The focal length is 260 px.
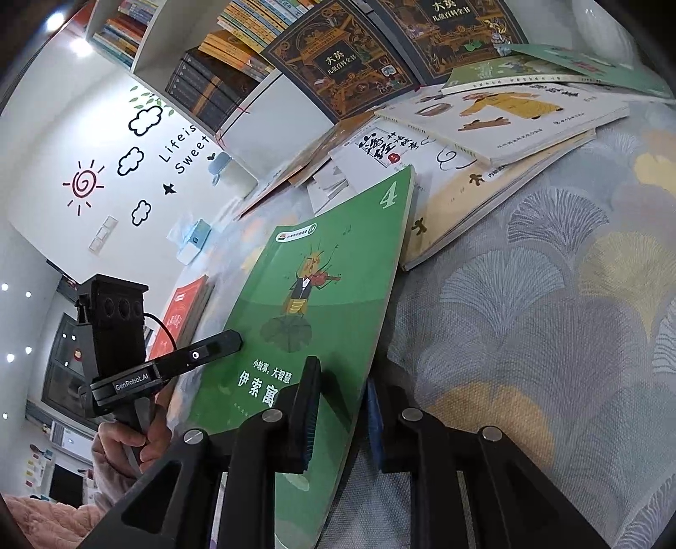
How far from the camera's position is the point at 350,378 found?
0.115 m

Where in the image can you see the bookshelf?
(220, 51)

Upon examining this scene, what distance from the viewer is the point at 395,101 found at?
1.137 ft

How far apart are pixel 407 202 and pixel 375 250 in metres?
0.033

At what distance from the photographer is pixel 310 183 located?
0.303 m

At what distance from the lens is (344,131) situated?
325 millimetres

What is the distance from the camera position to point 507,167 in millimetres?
104

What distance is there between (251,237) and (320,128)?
340 mm

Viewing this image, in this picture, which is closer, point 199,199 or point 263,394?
point 263,394

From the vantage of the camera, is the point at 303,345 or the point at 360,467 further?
the point at 303,345

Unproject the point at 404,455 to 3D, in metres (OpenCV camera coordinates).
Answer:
(0.018, 0.045, 0.065)

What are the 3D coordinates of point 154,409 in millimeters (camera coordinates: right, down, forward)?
(-180, 106, 187)

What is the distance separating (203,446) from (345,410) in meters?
0.064

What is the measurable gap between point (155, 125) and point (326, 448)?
7.430 feet

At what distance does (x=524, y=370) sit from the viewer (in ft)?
0.249

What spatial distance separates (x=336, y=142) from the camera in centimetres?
30.8

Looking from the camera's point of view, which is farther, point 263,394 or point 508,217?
point 263,394

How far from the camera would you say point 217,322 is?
276 millimetres
